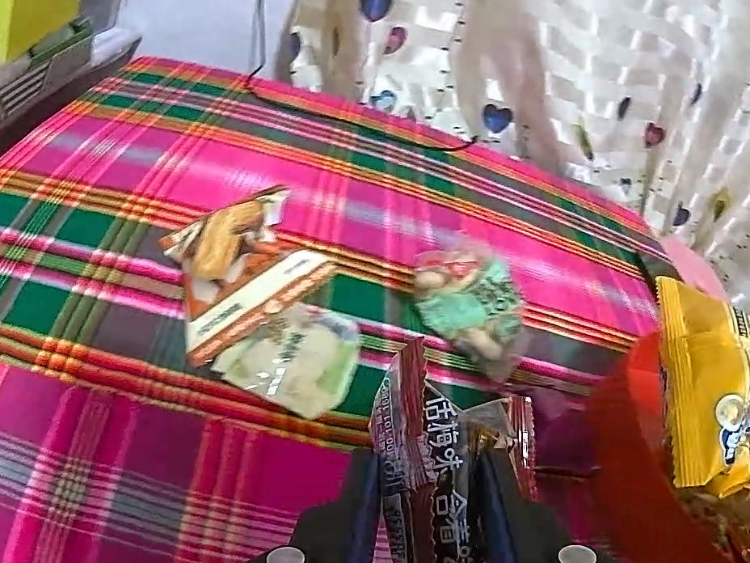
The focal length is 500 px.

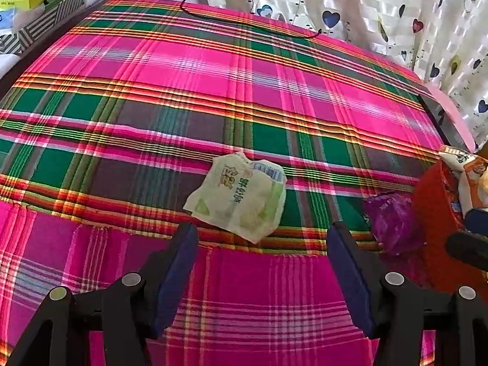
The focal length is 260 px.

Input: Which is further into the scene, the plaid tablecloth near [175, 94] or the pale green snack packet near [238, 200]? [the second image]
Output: plaid tablecloth
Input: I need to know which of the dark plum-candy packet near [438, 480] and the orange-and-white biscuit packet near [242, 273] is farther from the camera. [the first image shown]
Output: orange-and-white biscuit packet
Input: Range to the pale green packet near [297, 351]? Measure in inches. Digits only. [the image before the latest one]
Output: 10
